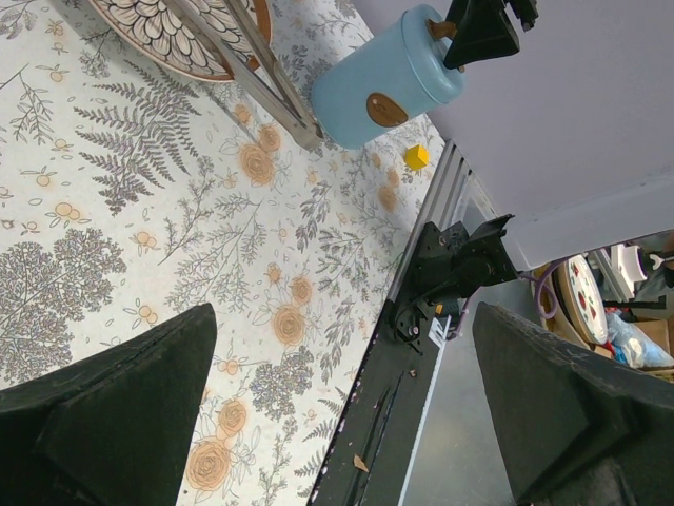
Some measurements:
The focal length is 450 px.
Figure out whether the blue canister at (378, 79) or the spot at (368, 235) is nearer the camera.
The blue canister at (378, 79)

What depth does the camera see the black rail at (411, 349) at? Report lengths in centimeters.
58.9 cm

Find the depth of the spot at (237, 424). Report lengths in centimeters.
39.7 cm

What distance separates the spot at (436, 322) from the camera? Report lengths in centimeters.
64.6 cm

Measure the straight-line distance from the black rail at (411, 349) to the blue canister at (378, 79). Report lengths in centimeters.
33.4 cm

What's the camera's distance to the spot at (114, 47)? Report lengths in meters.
0.400 m

